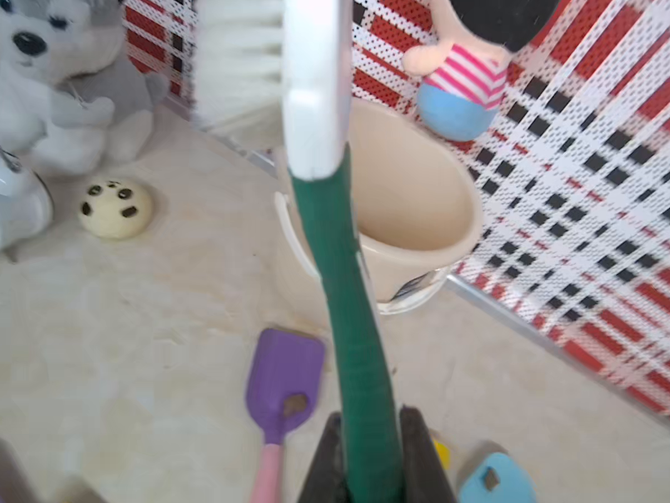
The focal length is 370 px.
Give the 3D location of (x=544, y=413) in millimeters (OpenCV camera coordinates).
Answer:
(278, 197, 479)

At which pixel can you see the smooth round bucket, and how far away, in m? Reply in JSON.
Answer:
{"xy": [417, 252], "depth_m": 0.305}

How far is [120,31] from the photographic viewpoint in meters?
0.386

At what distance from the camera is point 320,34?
0.204 ft

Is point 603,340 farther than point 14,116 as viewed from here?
Yes

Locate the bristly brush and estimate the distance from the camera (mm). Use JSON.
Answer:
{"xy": [315, 73], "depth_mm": 63}

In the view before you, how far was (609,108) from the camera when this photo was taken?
0.376 m

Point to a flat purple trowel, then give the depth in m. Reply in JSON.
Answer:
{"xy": [284, 379], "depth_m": 0.395}

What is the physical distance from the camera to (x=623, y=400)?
532mm

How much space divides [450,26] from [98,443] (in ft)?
1.437

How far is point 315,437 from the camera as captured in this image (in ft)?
1.257

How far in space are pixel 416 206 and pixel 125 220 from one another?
32.5cm

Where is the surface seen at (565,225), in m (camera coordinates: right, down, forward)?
(0.318, -0.034, 0.483)

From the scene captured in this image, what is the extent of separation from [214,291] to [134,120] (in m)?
0.225

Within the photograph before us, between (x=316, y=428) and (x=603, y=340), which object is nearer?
(x=316, y=428)

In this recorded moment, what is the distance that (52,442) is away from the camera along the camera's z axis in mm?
325

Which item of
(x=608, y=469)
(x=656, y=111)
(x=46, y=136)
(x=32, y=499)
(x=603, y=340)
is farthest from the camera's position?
(x=603, y=340)

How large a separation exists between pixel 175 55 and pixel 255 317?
0.424m

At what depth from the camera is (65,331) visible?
1.218ft

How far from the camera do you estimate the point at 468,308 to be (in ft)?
1.790
